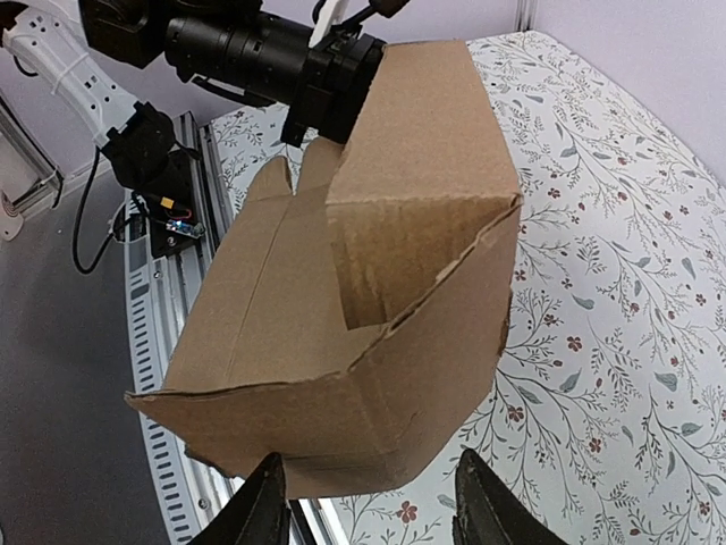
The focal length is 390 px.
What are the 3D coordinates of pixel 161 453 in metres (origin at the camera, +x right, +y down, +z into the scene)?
(-0.206, 0.186, 0.325)

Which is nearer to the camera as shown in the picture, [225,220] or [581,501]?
[581,501]

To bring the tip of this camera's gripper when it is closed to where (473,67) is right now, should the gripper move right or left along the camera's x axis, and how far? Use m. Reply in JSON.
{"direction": "right", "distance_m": 0.050}

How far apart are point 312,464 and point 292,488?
2.7 cm

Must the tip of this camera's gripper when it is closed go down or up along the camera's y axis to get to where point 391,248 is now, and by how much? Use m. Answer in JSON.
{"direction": "up", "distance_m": 0.058}

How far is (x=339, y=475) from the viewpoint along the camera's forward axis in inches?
4.38

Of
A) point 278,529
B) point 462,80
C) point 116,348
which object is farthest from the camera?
point 116,348

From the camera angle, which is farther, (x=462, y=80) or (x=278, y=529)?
(x=462, y=80)

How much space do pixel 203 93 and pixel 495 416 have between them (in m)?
0.668

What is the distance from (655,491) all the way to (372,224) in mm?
394

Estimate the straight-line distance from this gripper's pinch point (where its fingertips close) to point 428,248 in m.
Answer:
0.060

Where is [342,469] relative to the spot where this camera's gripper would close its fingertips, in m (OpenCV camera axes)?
(-0.008, 0.008, 0.015)

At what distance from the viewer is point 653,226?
40.4 centimetres

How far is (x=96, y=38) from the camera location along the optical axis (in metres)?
0.199

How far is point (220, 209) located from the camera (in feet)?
1.577

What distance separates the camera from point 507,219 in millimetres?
86

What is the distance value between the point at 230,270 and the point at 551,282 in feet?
1.051

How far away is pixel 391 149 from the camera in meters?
0.108

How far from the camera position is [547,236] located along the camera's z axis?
0.412 metres

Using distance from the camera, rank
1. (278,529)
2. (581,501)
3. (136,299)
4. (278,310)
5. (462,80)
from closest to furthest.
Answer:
(278,529) < (462,80) < (278,310) < (581,501) < (136,299)

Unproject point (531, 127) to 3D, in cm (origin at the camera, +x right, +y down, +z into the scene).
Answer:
(24.5, -20.9, 50.8)

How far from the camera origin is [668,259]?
0.379 metres

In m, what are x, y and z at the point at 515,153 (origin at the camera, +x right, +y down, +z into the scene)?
(0.205, -0.157, 0.482)

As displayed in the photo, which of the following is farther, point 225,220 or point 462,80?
point 225,220

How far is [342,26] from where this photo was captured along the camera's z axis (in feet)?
0.665

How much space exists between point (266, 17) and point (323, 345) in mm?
206

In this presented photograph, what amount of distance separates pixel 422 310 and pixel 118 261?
51.1 centimetres
